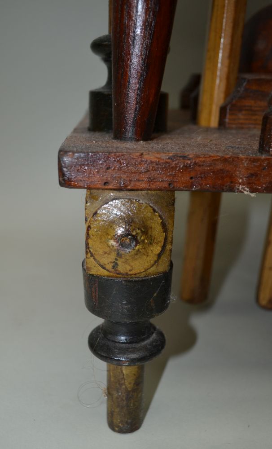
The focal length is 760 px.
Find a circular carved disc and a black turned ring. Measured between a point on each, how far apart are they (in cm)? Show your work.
Circular carved disc: at (126, 236), depth: about 31.4 cm
Black turned ring: at (127, 296), depth: about 32.8 cm
Gap in the image plane: about 2.6 cm
Depth gap = 32.8 - 31.4 = 1.4 cm
Straight-line distance = sqrt(gap in the image plane^2 + depth gap^2) = sqrt(2.6^2 + 1.4^2) = 3.0 cm
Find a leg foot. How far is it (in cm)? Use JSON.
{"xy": [125, 397], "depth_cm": 36.0}
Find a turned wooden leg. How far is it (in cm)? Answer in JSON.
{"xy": [127, 289], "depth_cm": 32.7}
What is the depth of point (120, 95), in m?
0.321
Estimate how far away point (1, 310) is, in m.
0.483
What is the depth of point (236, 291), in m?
0.538
